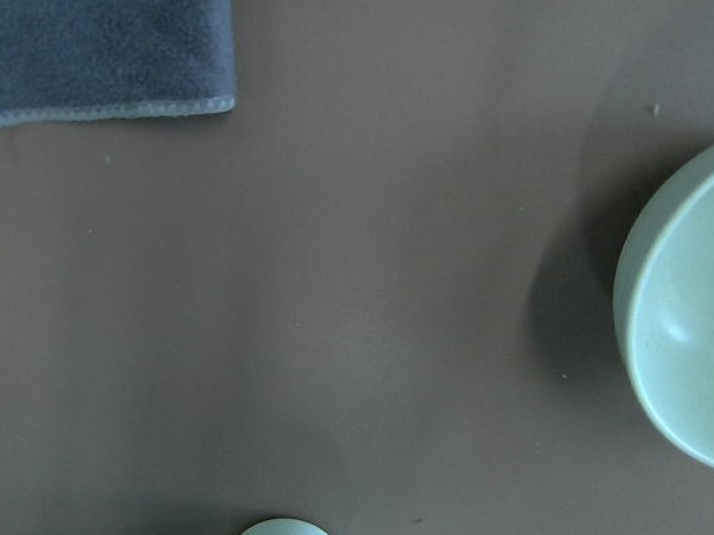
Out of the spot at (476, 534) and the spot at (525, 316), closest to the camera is the spot at (525, 316).
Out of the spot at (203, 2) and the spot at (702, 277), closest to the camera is the spot at (203, 2).
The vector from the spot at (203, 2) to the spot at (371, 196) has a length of 9 cm.
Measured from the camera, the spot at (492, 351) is 28 cm away.
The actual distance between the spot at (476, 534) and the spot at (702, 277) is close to 16 cm.
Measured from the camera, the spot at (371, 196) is 25 cm away.
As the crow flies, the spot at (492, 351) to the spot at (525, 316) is 2 cm.
